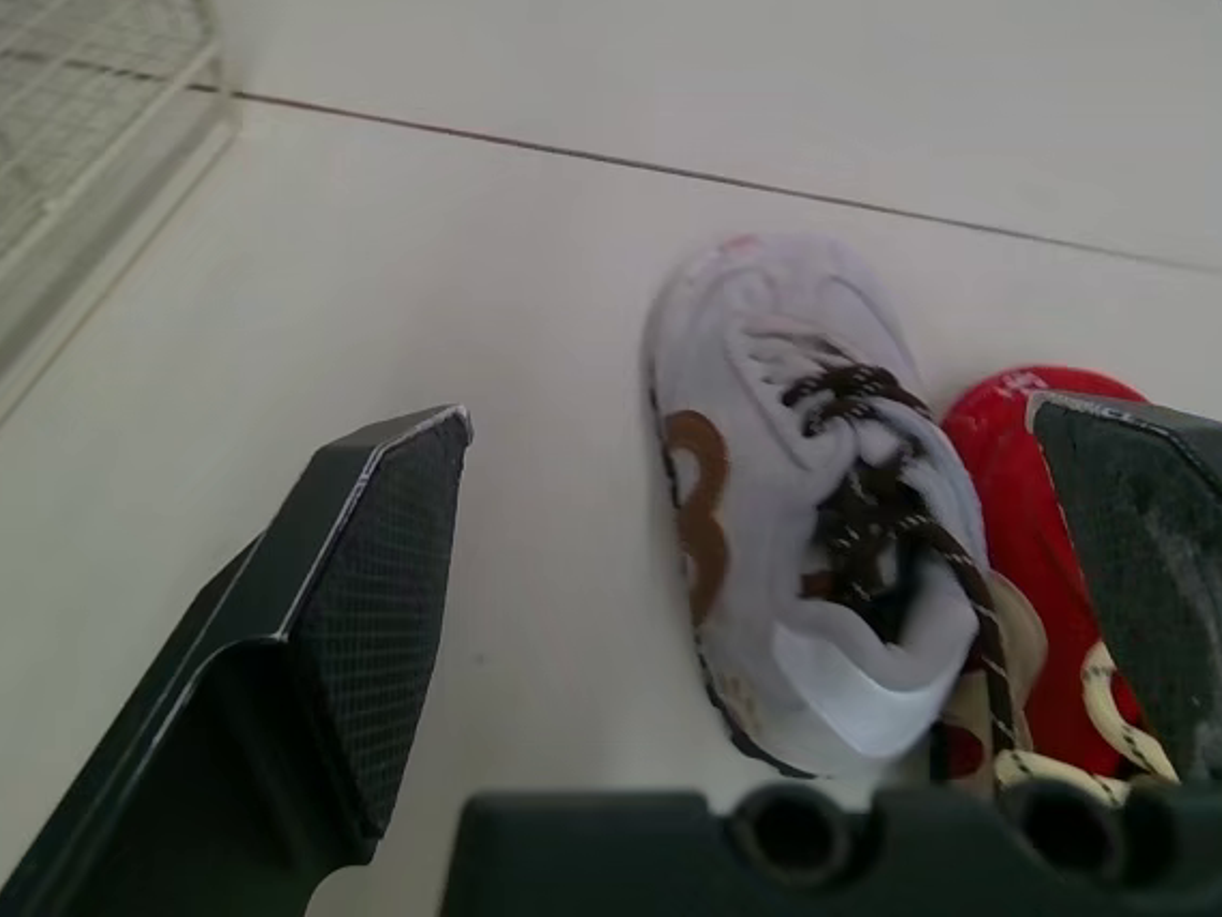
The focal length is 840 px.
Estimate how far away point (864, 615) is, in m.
0.164
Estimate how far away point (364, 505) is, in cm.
7.1
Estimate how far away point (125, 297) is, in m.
0.241
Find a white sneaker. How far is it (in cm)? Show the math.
Position in the image: (823, 497)
Edge pixels: (679, 528), (966, 475)
Span in pixels = √((966 - 679)² + (528 - 475)²) = 292 px
Actual span ≈ 6.5 cm
Depth = focal length × actual span / span in pixels = 840 × 6.5 / 292 = 18.7 cm
